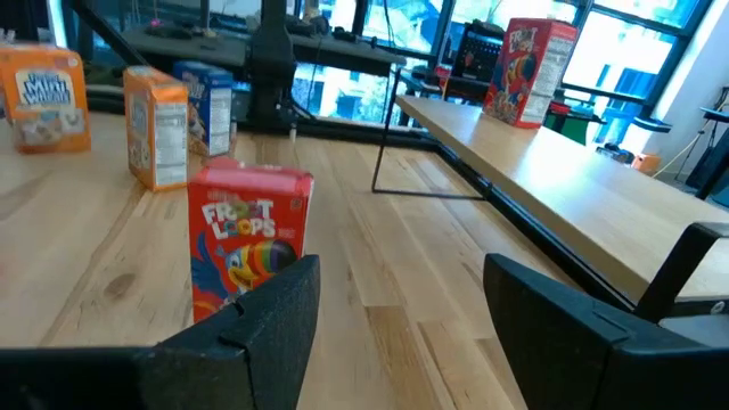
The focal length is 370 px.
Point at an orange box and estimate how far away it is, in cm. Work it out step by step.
Pixel: (155, 95)
Endpoints: (154, 70), (160, 189)
Size in pixels = √((160 − 154)² + (189 − 70)²) = 119 px
True size ≈ 13.5 cm
Distance = focal length × true size ÷ size in pixels = 370 × 13.5 ÷ 119 = 42.0 cm
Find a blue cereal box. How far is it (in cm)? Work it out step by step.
Pixel: (209, 80)
Endpoints: (203, 63), (203, 154)
Size in pixels = 154 − 63 = 91 px
True size ≈ 12.9 cm
Distance = focal length × true size ÷ size in pixels = 370 × 12.9 ÷ 91 = 52.5 cm
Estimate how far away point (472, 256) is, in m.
0.449
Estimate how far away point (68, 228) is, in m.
0.343
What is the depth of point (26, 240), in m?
0.318
